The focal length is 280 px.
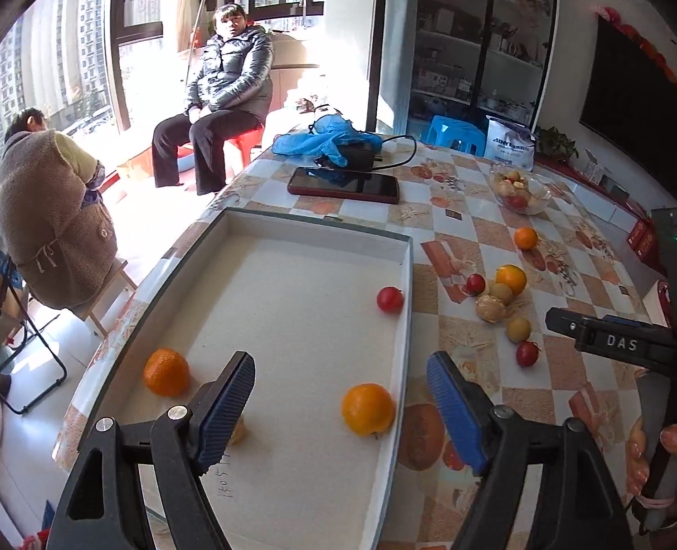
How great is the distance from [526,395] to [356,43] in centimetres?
163.0

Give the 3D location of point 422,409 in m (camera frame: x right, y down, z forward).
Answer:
(0.064, 0.101, 0.187)

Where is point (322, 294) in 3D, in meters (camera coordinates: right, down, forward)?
(-0.015, 0.018, 0.257)

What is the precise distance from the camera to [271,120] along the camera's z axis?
3.527 ft

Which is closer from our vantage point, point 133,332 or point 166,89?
point 133,332

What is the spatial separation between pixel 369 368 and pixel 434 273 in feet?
0.439

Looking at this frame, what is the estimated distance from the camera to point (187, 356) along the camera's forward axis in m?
0.200

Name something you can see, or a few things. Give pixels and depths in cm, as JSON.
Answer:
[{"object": "tray", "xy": [302, 228], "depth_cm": 29.2}]

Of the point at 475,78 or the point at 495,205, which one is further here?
the point at 475,78

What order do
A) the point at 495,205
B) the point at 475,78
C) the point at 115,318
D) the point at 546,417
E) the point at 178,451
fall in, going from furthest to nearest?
the point at 475,78, the point at 115,318, the point at 495,205, the point at 546,417, the point at 178,451

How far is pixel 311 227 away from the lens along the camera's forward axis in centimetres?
29.0

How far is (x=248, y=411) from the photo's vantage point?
0.579 ft

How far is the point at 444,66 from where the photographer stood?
1334 mm

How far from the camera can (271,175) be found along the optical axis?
0.419 m

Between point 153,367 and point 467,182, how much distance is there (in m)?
0.528

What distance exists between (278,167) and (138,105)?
1833 millimetres

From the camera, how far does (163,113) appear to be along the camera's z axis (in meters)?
1.426

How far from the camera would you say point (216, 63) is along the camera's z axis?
1.035 m
